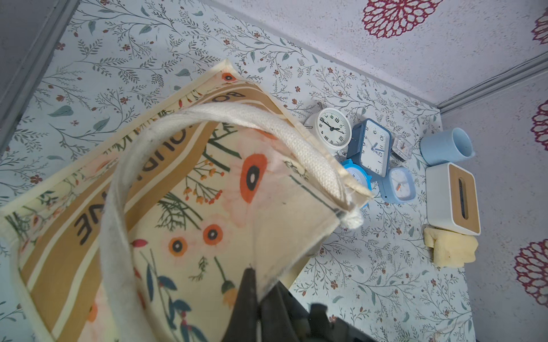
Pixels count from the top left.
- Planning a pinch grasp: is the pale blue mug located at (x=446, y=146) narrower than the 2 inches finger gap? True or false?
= False
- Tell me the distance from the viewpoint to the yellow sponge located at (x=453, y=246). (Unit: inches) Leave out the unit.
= 20.9
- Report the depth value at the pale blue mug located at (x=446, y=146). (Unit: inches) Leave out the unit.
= 22.3
